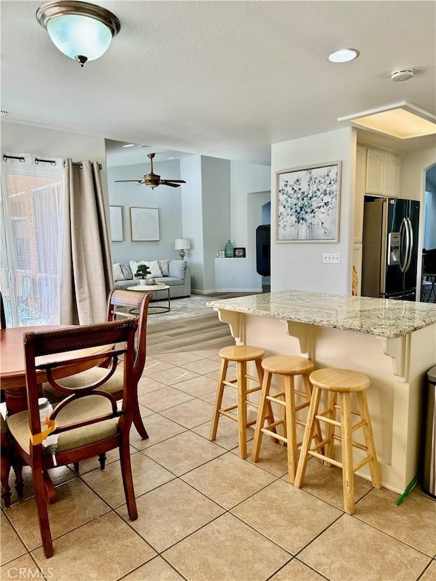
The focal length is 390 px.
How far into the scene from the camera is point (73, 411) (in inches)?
76.1

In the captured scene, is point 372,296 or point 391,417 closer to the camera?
point 391,417

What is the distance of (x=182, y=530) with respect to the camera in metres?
1.76

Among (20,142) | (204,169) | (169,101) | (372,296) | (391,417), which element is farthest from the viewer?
(204,169)

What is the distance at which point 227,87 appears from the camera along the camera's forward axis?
2875mm

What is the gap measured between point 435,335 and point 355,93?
6.48 feet

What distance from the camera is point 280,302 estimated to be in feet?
8.20

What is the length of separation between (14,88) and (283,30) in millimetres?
1976

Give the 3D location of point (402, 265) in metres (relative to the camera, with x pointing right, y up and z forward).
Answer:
(2.24, 0.30, 4.75)

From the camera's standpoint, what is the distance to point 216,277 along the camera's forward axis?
9398mm

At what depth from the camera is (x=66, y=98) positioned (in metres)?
3.07

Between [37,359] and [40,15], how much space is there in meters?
1.69

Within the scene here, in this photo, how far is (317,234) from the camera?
4.33 m

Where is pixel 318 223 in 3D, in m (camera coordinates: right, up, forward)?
(1.10, 0.74, 4.30)

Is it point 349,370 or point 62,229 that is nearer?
point 349,370

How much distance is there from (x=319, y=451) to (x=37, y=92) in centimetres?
317

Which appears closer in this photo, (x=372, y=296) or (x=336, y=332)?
(x=336, y=332)

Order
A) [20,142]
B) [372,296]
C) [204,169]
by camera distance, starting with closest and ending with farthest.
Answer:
1. [20,142]
2. [372,296]
3. [204,169]

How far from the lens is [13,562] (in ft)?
5.25

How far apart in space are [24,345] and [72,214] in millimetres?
2893

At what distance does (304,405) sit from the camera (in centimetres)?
226

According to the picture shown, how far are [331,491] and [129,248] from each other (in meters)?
7.66

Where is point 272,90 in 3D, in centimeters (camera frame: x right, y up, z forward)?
(40, 150, 294)
